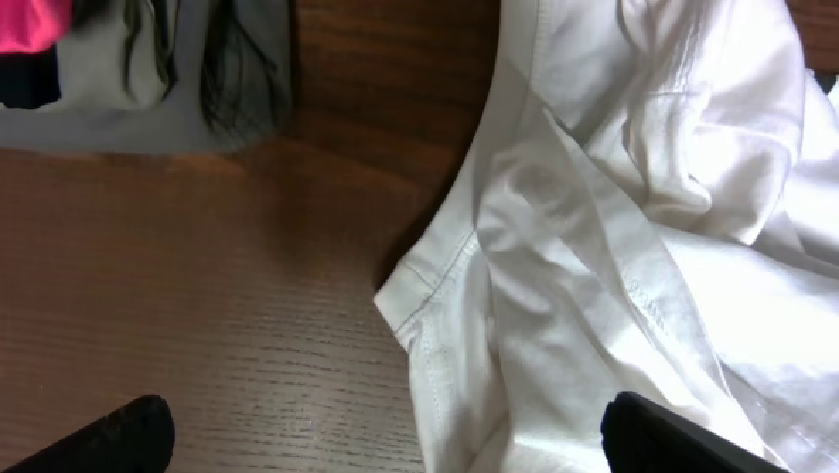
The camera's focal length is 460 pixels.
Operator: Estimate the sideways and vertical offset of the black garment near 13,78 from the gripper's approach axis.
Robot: Left 109 millimetres, up 60 millimetres.
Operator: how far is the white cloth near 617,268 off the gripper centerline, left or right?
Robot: Right 74 millimetres.
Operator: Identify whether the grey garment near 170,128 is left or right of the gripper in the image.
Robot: Left.
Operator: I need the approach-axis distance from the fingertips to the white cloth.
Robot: ~59 millimetres.
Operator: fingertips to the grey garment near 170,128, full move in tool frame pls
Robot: Left 79 millimetres, up 41 millimetres, forward 97 millimetres.
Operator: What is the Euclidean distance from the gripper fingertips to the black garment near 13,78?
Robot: ~142 millimetres.
